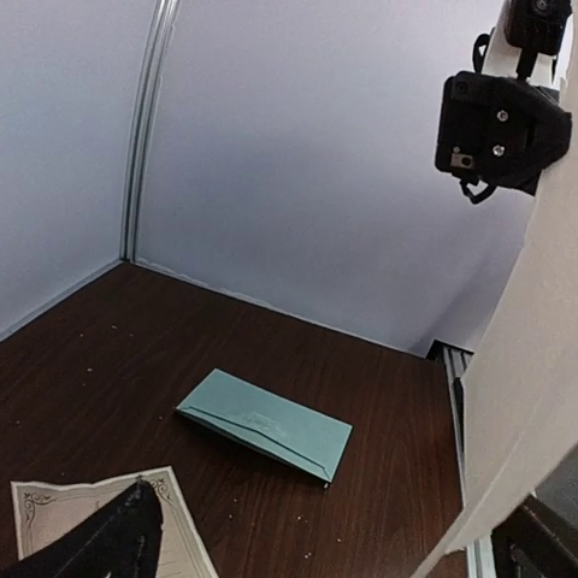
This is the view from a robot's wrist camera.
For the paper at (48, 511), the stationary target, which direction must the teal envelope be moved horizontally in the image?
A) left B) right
A
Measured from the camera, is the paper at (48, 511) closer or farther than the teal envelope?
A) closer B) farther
A
